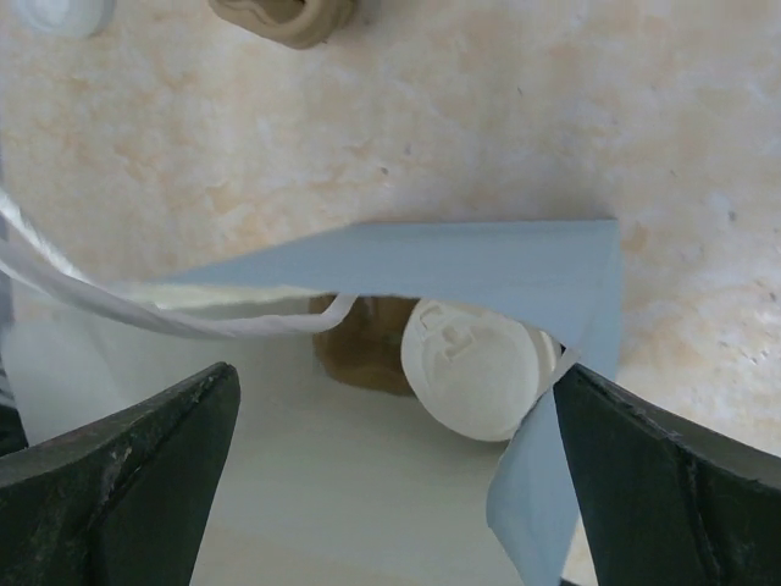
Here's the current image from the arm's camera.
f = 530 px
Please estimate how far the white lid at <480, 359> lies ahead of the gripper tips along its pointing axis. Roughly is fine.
About 7 centimetres along the axis.
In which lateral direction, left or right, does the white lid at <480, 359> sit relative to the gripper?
Hmm, right.
